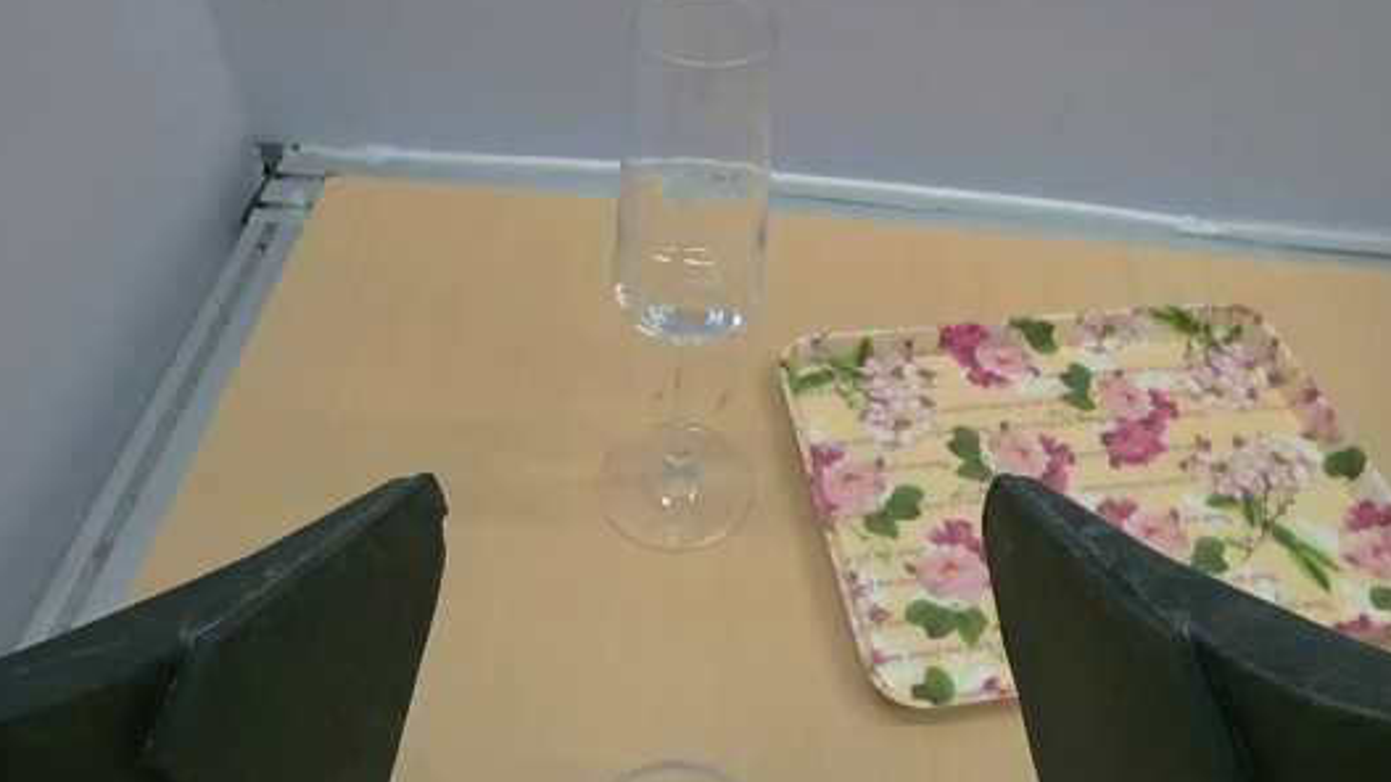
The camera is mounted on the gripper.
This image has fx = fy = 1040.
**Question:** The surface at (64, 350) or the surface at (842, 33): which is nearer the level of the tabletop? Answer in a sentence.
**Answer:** It's the surface at (64, 350).

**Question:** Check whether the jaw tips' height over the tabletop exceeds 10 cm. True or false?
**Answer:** True.

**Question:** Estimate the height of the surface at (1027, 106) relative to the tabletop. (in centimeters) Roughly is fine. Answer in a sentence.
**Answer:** It's 7 cm up.

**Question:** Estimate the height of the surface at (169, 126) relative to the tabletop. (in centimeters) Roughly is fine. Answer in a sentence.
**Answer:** It's 6 cm up.

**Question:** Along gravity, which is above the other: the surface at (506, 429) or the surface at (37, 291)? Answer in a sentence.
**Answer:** The surface at (37, 291) is higher.

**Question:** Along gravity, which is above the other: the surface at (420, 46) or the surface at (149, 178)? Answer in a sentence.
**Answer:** The surface at (420, 46) is higher.

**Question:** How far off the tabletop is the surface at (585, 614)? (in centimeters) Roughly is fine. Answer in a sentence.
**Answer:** Its height is 0 cm.

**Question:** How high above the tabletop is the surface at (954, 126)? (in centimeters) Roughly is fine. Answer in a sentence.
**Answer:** It's 5 cm up.

